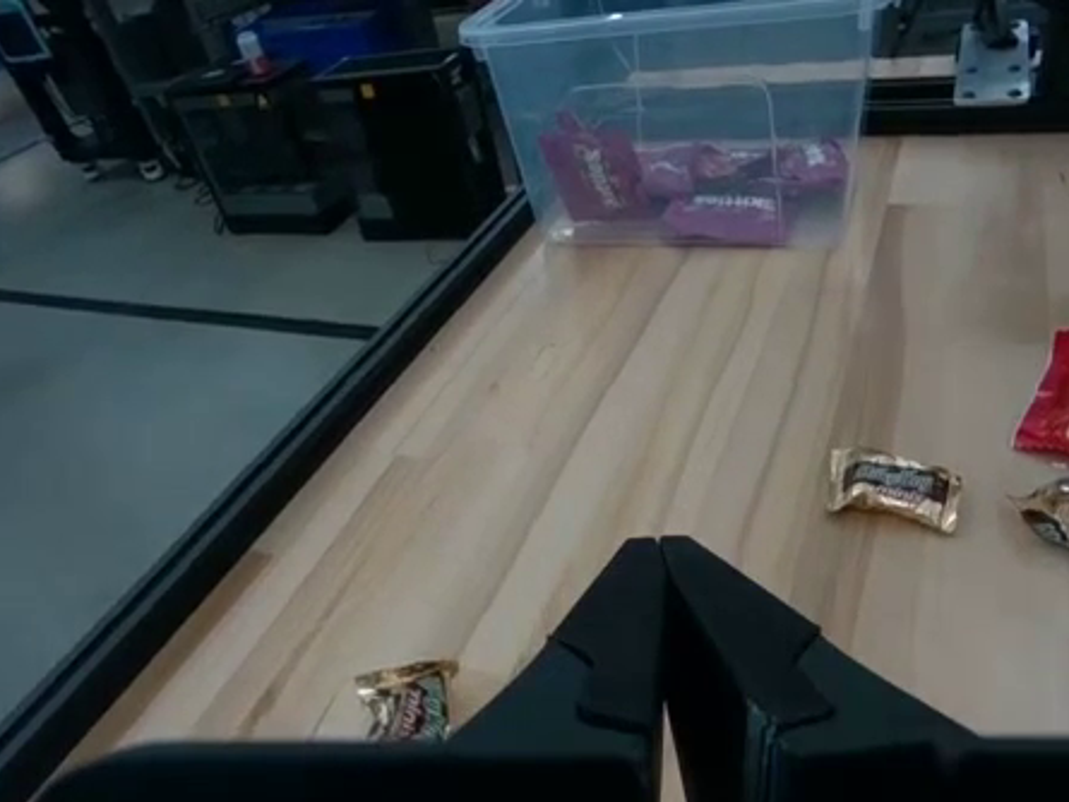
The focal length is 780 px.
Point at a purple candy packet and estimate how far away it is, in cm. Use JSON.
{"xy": [592, 157], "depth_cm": 50.4}
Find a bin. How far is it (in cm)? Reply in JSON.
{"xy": [678, 99], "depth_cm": 45.7}
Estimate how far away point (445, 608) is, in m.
0.325
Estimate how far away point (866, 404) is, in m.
0.375
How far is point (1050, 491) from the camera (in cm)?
29.8
